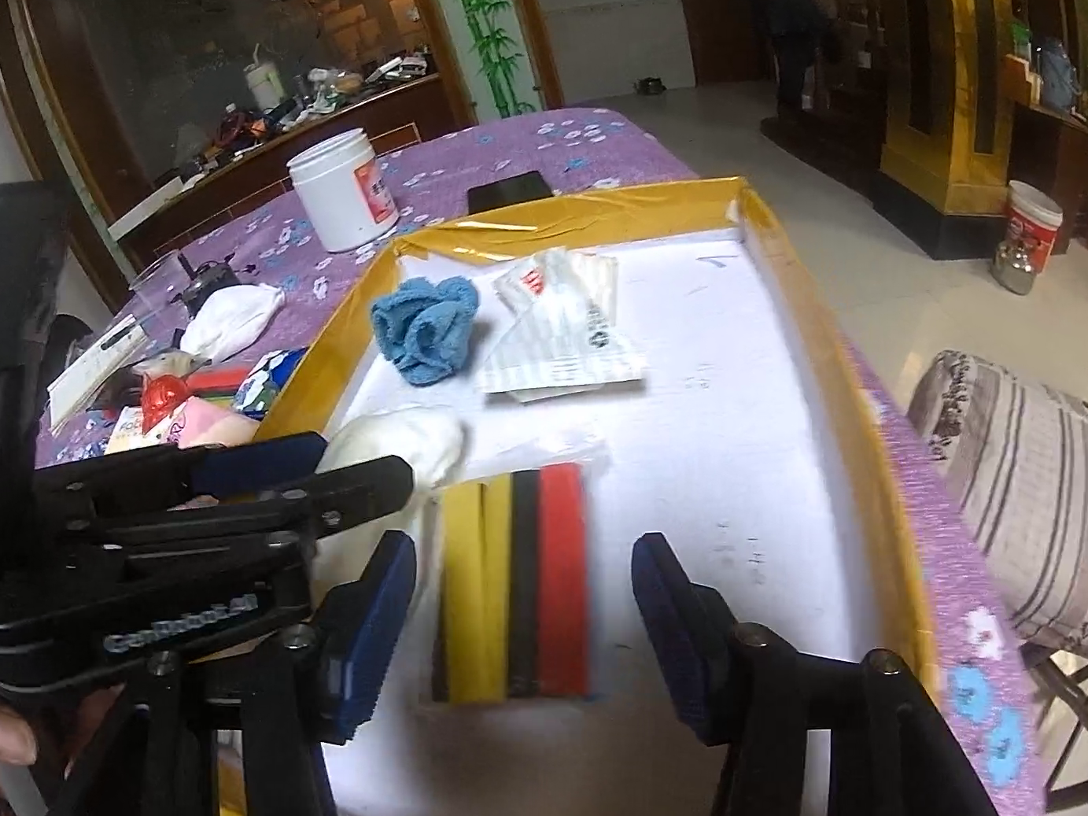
If the image's left-right axis were reversed, which side of the black phone would the white jar be on: right or left?
(a) left (b) right
-> b
Suppose the frame were flipped horizontally; would the white jar then be rightward of the black phone?
(a) no (b) yes
-> b
